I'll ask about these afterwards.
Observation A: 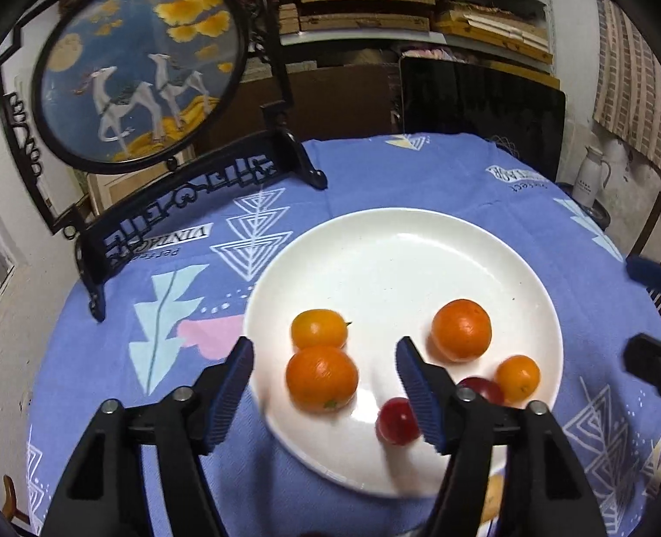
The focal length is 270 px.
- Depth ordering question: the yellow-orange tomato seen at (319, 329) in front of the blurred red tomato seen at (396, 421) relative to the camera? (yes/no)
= No
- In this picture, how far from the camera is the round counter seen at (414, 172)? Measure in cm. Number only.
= 39.8
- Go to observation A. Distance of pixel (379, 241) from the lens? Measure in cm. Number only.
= 26.7
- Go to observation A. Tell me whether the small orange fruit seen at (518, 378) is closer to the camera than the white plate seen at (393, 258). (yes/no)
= Yes
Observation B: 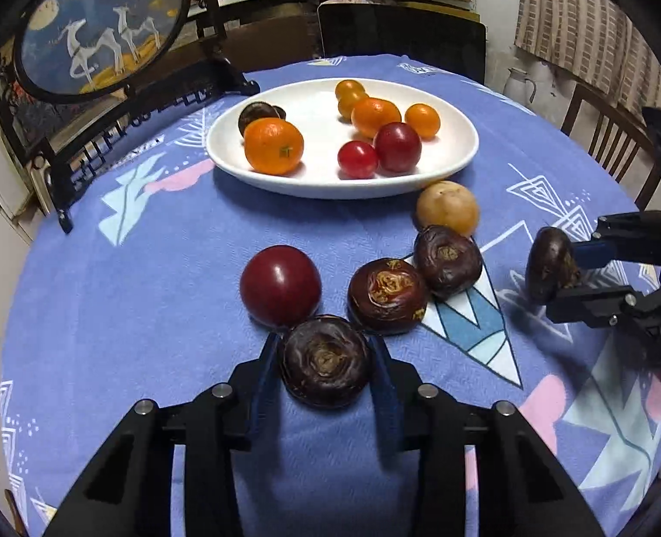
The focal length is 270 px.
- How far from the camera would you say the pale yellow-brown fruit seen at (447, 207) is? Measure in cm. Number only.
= 14.5
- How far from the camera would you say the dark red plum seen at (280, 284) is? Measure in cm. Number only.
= 11.4
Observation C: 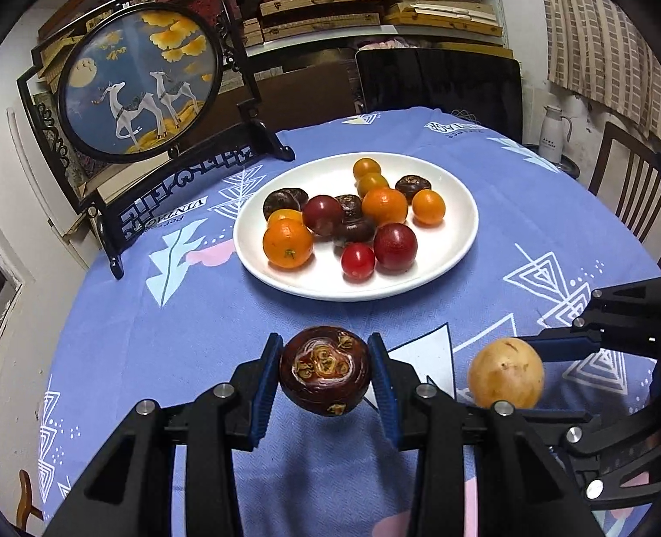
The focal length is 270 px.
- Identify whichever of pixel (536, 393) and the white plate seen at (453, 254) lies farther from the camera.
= white plate seen at (453, 254)
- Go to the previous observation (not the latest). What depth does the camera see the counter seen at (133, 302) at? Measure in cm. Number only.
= 15.1
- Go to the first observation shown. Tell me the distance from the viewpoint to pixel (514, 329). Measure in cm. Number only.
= 18.7
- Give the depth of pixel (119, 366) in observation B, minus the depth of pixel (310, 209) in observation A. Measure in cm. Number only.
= -23.1
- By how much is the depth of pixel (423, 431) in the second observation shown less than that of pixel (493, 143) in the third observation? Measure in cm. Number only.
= 32.5
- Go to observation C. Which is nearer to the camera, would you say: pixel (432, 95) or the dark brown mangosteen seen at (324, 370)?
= dark brown mangosteen seen at (324, 370)
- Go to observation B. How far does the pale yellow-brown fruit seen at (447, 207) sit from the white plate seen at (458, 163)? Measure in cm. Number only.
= 4.2
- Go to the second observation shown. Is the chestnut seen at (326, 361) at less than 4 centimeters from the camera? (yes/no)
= No
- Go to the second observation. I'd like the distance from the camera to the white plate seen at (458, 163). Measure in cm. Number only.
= 15.8
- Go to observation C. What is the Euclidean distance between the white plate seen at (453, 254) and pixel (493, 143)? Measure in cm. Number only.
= 35.5
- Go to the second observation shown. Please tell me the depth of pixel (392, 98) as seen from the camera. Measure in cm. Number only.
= 27.9
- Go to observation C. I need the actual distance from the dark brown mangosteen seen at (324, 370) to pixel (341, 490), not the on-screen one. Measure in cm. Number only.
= 9.6
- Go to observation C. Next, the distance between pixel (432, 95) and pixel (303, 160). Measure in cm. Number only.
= 95.1
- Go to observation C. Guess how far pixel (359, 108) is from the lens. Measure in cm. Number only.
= 107.0
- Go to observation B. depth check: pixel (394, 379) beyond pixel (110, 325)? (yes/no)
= No
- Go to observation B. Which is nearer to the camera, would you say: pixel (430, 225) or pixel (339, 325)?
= pixel (339, 325)
